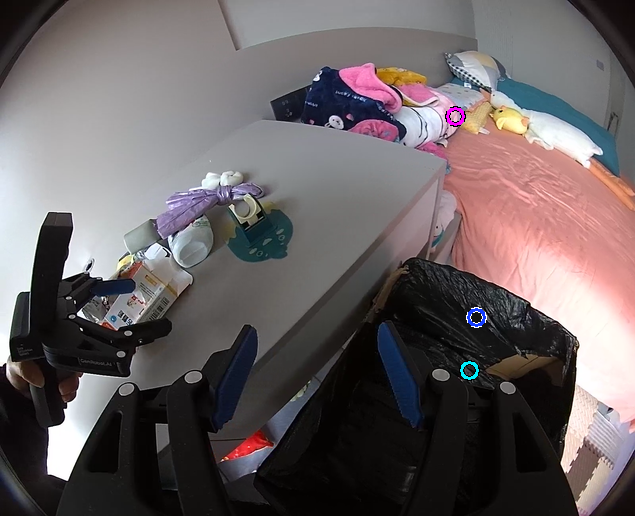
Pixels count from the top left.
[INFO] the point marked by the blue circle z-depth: 29.6 cm
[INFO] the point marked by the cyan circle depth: 37.8 cm
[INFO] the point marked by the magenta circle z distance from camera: 70.5 cm
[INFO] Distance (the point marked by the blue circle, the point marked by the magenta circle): 83.4 cm
